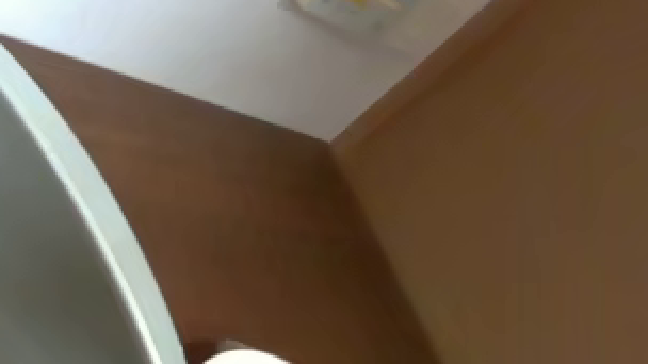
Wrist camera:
**Depth check: which is nearer the camera, the surface at (472, 62) or the surface at (28, 350)?**
the surface at (28, 350)

**In this photo, does the surface at (600, 203) lie less than 100 centimetres from the point the shot was taken from?**
yes

**What distance separates the surface at (180, 5) from the camera? Report lengths in centimeters. Round it. Say it as you would aloud.**
sixty centimetres

**Please tell me the depth of the surface at (60, 81) as seen from the camera. Report lengths in centimeters. Round it. Say it as you would aloud.**
fifty-six centimetres

**What is the depth value of the surface at (395, 194)? Report lengths in centimeters. Round it. Say it as you would aloud.**
eighty-two centimetres

